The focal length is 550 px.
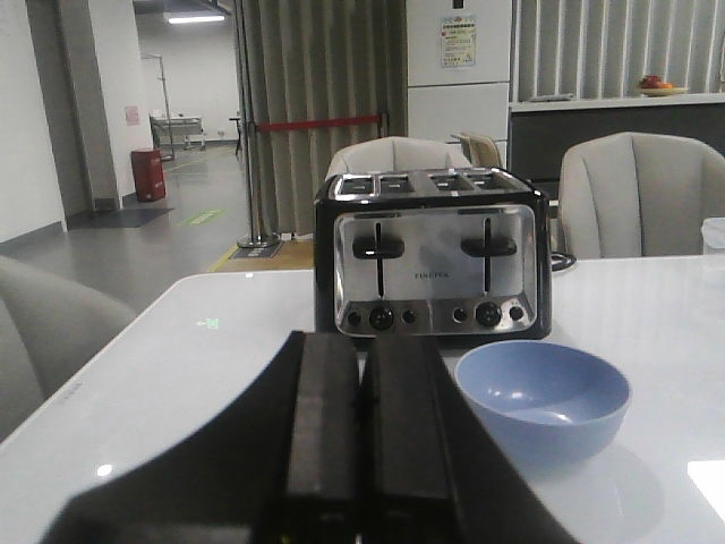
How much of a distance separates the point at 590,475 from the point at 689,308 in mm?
394

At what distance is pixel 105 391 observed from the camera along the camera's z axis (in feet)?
1.88

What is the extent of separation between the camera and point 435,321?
600 mm

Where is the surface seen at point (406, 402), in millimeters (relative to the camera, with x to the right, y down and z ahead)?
(7, 25, 91)

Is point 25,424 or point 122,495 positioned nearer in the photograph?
point 122,495

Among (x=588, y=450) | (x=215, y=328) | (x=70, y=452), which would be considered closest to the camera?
(x=588, y=450)

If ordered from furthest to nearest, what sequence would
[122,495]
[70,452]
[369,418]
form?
[70,452] > [369,418] > [122,495]

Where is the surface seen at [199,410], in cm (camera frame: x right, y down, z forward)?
(-15.5, 15.5, 52.8)

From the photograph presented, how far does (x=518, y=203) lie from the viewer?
576 millimetres

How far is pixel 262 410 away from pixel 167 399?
514 mm

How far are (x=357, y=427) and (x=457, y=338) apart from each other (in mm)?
530

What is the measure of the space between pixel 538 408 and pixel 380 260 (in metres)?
0.21

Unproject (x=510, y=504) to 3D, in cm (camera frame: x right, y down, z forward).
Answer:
(1.8, 3.2, 7.0)

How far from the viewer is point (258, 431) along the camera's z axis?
3.19 inches

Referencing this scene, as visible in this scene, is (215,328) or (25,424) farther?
(215,328)

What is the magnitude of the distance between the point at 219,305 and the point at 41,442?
0.33 metres

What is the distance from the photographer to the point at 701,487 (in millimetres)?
396

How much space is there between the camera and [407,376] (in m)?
0.10

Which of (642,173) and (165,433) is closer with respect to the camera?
(165,433)

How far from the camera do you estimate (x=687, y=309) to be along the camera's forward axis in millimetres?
708

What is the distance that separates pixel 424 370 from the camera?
10.2 centimetres

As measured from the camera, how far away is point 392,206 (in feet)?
1.90
